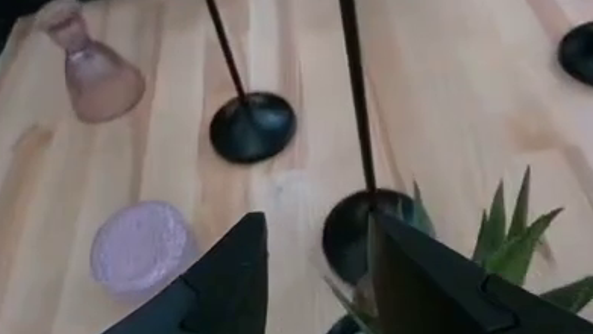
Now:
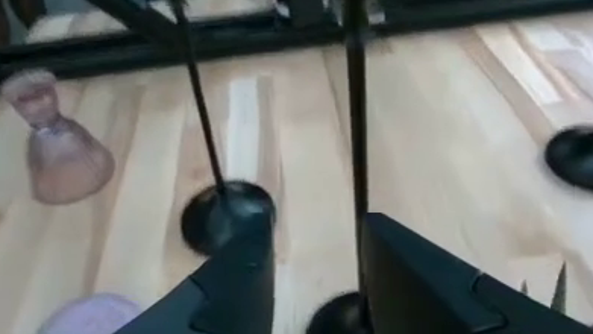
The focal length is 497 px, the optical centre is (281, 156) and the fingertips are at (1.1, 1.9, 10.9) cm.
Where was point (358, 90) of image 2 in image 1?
[351, 21]
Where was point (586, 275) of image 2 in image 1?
[583, 167]
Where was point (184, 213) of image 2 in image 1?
[212, 124]
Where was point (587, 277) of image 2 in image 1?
[584, 168]
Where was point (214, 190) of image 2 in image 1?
[238, 102]
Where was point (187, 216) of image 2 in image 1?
[215, 127]
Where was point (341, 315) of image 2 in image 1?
[353, 213]
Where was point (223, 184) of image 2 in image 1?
[245, 96]
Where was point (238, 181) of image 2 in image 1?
[260, 92]
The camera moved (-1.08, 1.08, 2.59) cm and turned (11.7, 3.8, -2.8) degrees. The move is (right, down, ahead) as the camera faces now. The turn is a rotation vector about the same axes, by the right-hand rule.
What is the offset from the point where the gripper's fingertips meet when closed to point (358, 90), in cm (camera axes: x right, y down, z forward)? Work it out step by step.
Same point in image 1: (351, 21)
Lens distortion: small
Corrected for the turn = (351, 21) rotated by (-11.7, -3.8, 2.8) degrees = (320, 129)
Disparity in y = 129 - 90 = 39 px
Pixels from centre = 129 - 156 = -27 px
Depth = (focal length * move down - pixels from centre * move ahead) / disparity = (497 * 1.08 - (-27) * 2.59) / 39 = (536.76 - (-69.93)) / 39 = 606.69 / 39 = 15.6 cm
Right of the camera = (x - centre x) * depth / focal length = (358 - 281) * 15.6 / 497 = 2.4 cm
Down from the camera = (y - centre y) * depth / focal length = (90 - 156) * 15.6 / 497 = -2.1 cm
Offset = (right, down, depth) - fingertips = (2.4, -2.1, 15.6) - (1.1, 1.9, 10.9) = (1.3, -4.0, 4.7) cm
Is that point where the fingertips would close? no
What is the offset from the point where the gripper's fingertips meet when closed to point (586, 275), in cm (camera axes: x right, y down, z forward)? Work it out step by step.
Same point in image 1: (583, 167)
Lens distortion: small
Corrected for the turn = (583, 167) rotated by (-11.7, -3.8, 2.8) degrees = (544, 282)
Disparity in x = 544 - 586 = -42 px
Pixels from centre = 544 - 281 = 263 px
Depth = (focal length * move right - pixels from centre * move ahead) / disparity = (497 * (-1.08) - 263 * 2.59) / (-42) = (-536.76 - 681.17) / (-42) = -1217.93 / (-42) = 29.0 cm
Right of the camera: about 18.0 cm
Down from the camera: about 7.0 cm
Offset = (right, down, depth) - fingertips = (18.0, 7.0, 29.0) - (1.1, 1.9, 10.9) = (16.9, 5.1, 18.1) cm
Is that point where the fingertips would close? no
